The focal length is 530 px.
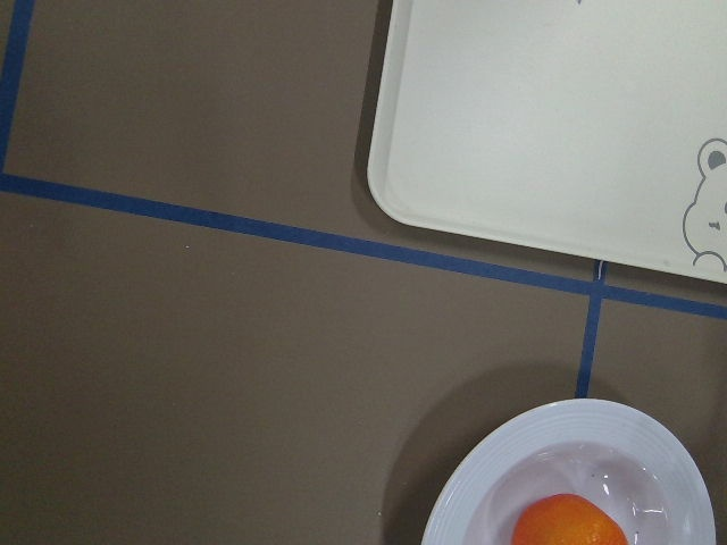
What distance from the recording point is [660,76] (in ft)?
1.299

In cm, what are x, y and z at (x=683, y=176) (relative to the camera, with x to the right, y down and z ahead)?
(24.2, -7.5, 40.0)

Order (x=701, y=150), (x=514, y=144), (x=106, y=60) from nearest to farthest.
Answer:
(x=106, y=60) → (x=514, y=144) → (x=701, y=150)

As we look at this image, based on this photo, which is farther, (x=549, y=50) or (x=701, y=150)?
(x=701, y=150)

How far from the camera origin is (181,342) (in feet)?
1.068

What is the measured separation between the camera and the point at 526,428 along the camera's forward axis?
338 mm

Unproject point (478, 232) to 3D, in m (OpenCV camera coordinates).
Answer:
(0.077, -0.029, 0.356)

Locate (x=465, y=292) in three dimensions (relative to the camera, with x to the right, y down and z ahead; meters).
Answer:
(0.070, 0.012, 0.365)

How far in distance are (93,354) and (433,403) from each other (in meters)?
0.217

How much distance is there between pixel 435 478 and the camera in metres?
0.361

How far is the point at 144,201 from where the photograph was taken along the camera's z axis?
0.321 m

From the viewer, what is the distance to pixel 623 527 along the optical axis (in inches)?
15.02

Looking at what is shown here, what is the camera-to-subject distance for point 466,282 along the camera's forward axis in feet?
1.198

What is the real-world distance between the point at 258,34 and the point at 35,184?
16.2cm

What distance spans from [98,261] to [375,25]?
23.2cm

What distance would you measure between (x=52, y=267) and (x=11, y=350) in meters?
0.053

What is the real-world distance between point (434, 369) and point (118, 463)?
20.6 centimetres

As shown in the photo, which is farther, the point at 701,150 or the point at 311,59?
the point at 701,150

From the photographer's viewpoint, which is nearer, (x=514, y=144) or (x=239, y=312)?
(x=239, y=312)

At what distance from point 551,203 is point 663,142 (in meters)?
0.107

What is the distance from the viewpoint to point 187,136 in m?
0.326

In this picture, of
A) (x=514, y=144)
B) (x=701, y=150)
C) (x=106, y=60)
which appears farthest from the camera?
(x=701, y=150)

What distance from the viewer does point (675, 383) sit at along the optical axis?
0.402 m
